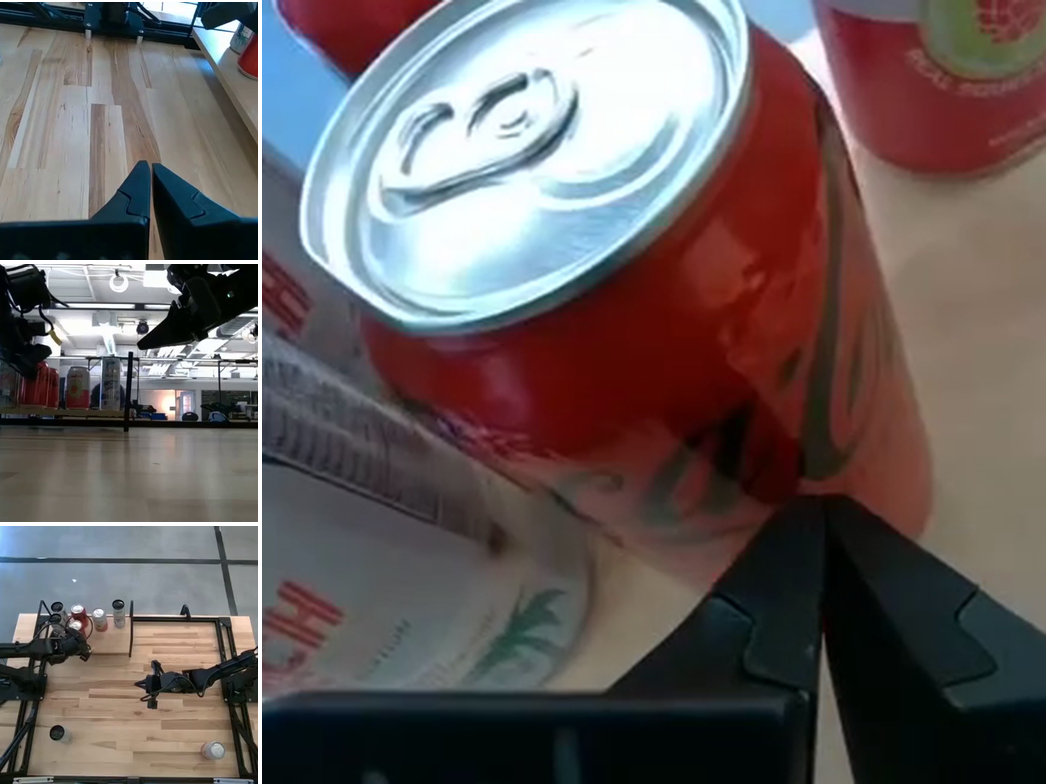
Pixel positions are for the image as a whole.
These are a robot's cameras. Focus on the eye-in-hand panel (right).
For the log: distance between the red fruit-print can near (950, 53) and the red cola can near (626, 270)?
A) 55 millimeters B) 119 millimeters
B) 119 millimeters

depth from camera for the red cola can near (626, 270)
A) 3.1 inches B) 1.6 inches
A) 3.1 inches

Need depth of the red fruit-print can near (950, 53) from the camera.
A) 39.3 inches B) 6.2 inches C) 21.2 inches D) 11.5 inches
B) 6.2 inches

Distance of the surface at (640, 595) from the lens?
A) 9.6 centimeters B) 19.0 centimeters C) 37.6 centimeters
B) 19.0 centimeters

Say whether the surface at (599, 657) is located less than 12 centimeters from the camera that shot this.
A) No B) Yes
A) No

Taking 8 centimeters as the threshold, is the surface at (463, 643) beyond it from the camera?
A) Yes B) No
A) Yes

